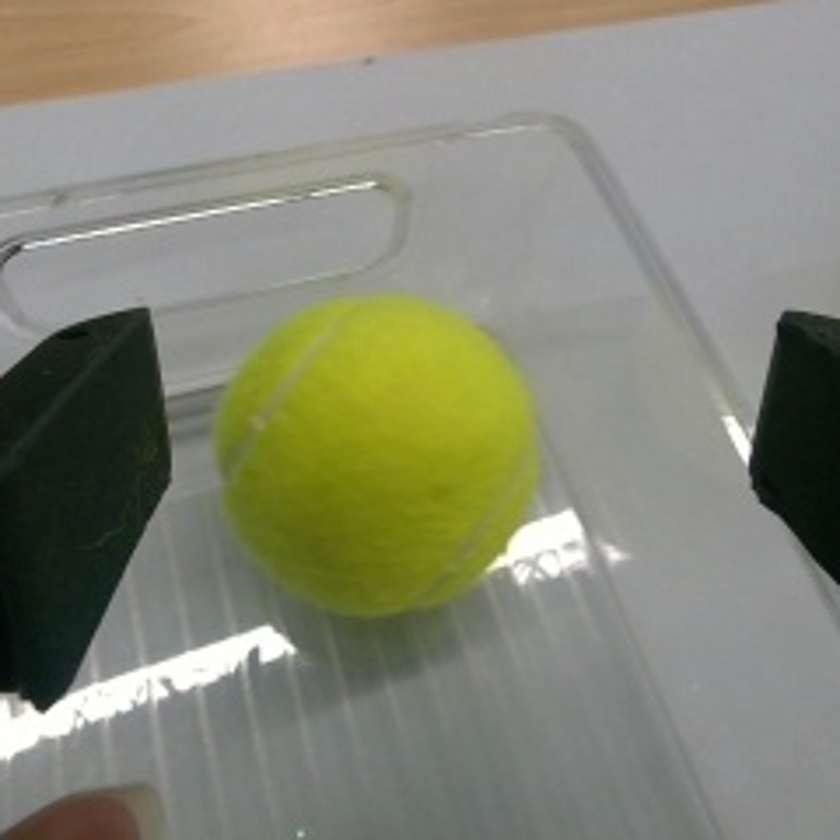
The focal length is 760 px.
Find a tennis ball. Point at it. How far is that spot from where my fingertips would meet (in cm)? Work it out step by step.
Where the fingertips would meet: at (446, 387), depth ≈ 10.8 cm
Tennis ball: at (379, 463), depth ≈ 13.2 cm
Ahead = object depth - fingertip depth = 13.2 - 10.8 = 2.4 cm
Right of the fingertips ≈ -1.0 cm
Down from the fingertips ≈ 1.2 cm
Distance = √(ahead² + right² + down²) = √(2.4² + (-1.0)² + 1.2²) = 2.9 cm
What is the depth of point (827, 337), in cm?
9.0
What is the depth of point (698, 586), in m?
0.193
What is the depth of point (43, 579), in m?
0.074
